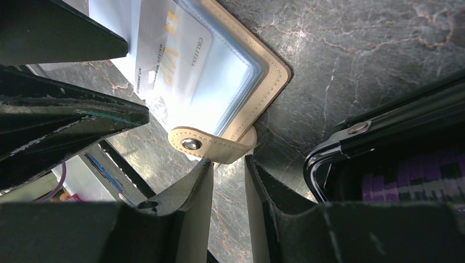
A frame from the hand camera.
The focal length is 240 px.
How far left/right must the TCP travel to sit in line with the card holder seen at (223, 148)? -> left 0.3 cm
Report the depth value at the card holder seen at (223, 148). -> 12.0 cm
